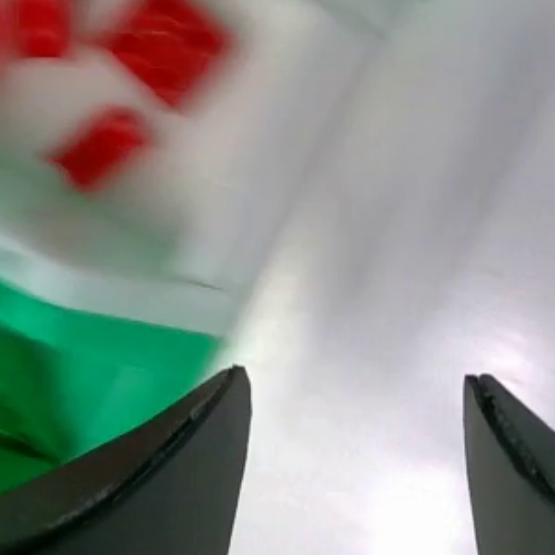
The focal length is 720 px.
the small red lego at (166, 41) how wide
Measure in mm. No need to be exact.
Roughly 29 mm.
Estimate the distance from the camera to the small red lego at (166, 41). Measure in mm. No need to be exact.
Roughly 227 mm.
